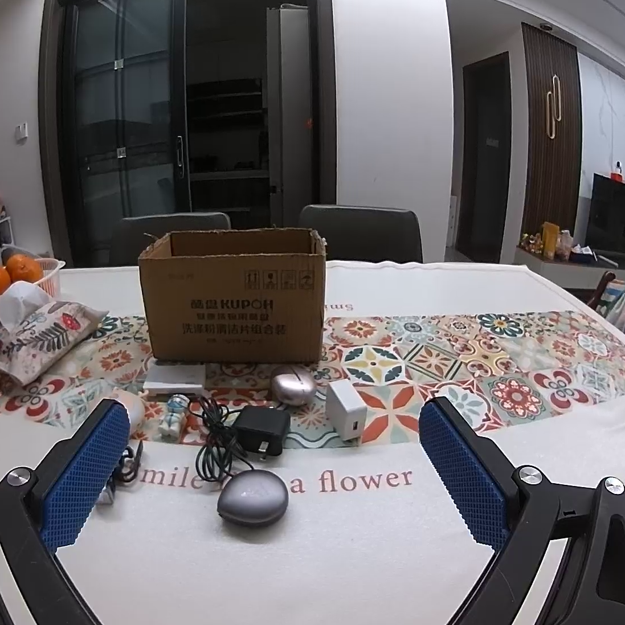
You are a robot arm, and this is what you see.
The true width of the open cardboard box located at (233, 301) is 22.5 cm.
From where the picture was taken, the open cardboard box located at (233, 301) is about 42.0 cm away.
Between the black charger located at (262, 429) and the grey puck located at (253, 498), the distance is 7.7 cm.
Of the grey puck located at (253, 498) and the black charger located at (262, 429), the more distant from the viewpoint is the black charger.
